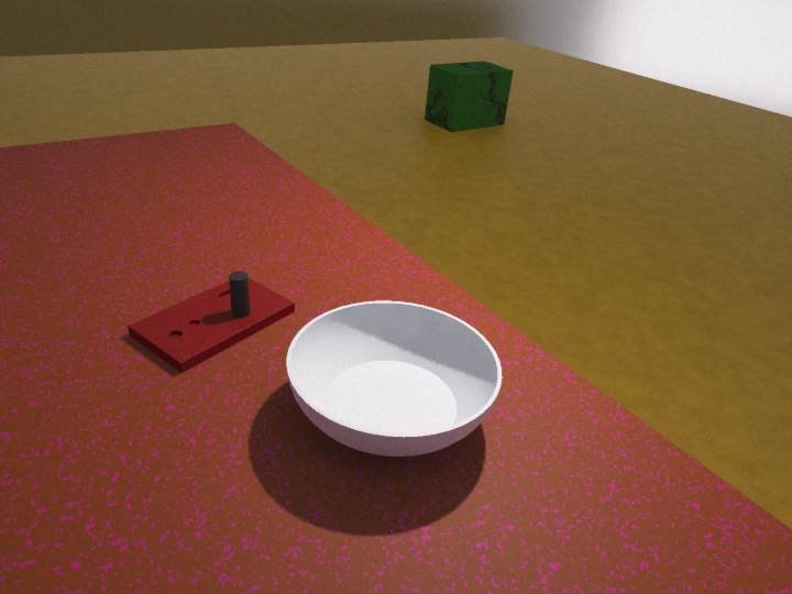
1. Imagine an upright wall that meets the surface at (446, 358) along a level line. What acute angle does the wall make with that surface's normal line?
Approx. 49°.
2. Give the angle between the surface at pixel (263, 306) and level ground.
Approx. 0°.
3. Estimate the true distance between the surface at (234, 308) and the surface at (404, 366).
Approx. 6.5 inches.
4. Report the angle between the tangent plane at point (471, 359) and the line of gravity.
Approx. 28°.
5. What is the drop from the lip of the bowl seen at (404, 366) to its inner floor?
Approx. 1.7 inches.
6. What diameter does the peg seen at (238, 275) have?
Approx. 0.7 inches.
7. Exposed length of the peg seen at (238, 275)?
Approx. 1.6 inches.
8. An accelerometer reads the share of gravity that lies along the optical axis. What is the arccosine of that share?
Approx. 58°.
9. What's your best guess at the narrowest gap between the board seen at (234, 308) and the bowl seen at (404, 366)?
Approx. 3.2 inches.
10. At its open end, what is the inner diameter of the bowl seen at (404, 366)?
Approx. 6.1 inches.
